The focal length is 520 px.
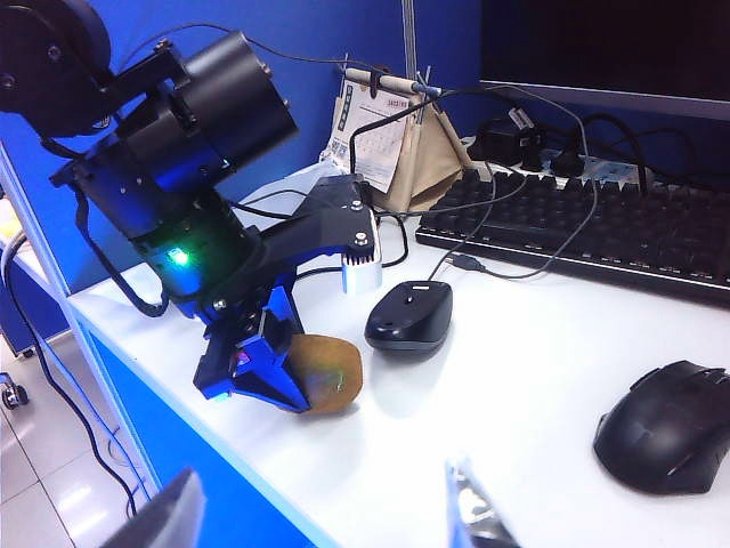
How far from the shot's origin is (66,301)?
567mm

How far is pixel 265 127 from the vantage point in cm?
26.3

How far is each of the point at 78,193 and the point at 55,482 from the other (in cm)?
128.1

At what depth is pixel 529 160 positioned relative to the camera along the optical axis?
0.654m

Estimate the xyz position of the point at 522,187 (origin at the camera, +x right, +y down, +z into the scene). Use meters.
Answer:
(0.165, -0.092, 0.567)

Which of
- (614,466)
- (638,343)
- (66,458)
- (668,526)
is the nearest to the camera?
(668,526)

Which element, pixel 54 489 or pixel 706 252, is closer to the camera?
pixel 706 252

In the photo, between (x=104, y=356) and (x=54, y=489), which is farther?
(x=54, y=489)

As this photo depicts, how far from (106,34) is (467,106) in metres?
0.550

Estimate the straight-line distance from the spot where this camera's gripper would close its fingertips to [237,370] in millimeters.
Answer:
196

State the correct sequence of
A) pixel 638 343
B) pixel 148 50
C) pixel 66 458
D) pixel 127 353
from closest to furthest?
pixel 638 343, pixel 127 353, pixel 148 50, pixel 66 458

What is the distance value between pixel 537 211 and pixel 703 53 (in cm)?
18.9

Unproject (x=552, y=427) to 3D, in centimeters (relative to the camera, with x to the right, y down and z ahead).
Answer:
(12.2, 10.4, 35.1)

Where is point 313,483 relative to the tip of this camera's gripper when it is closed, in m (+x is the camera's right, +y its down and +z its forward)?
(-0.028, 0.098, 0.237)

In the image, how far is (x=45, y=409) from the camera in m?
1.479

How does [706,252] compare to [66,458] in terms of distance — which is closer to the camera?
[706,252]

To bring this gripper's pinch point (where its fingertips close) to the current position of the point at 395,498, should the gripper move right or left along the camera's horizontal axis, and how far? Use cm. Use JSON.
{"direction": "right", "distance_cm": 2.3}

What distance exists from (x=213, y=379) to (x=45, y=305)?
61.05 inches

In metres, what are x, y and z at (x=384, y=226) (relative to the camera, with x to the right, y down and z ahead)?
(0.016, -0.055, 0.626)

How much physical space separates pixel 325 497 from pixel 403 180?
1.275 feet

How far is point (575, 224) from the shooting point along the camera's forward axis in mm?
502

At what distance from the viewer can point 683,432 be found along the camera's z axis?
11.84 inches

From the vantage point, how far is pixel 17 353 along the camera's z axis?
1.658m

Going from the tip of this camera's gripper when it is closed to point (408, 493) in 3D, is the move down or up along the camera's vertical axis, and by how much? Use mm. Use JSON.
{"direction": "down", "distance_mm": 99}

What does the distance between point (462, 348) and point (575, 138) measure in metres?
0.334

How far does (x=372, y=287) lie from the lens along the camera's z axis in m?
0.288

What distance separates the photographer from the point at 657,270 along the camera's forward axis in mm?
445
